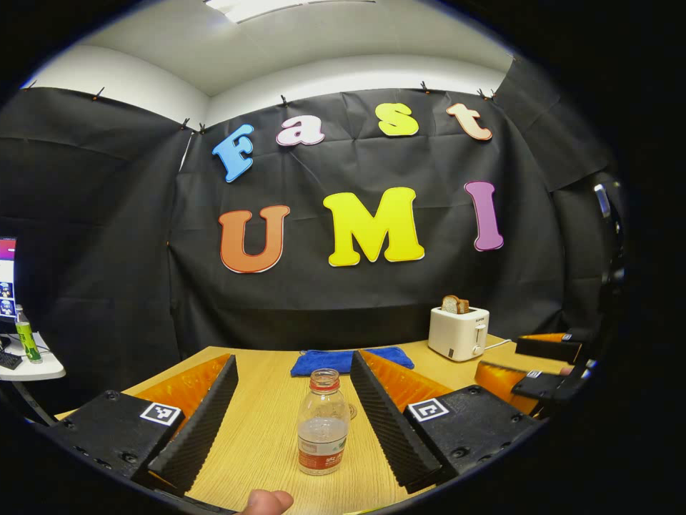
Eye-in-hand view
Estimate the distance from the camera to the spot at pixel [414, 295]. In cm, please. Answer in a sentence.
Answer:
The spot at pixel [414, 295] sits 72.4 cm from the camera.
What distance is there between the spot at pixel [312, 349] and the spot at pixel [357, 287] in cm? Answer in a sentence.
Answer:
The straight-line distance between the spot at pixel [312, 349] and the spot at pixel [357, 287] is 27.8 cm.
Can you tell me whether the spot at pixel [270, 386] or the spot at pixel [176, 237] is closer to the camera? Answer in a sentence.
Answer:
Comparing the spot at pixel [270, 386] and the spot at pixel [176, 237], the smaller distance from the camera belongs to the spot at pixel [270, 386].
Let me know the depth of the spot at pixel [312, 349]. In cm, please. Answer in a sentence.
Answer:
The estimated depth of the spot at pixel [312, 349] from the camera is 69.7 cm.
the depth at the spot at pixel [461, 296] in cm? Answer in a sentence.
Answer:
The camera is separated from the spot at pixel [461, 296] by 73.4 cm.
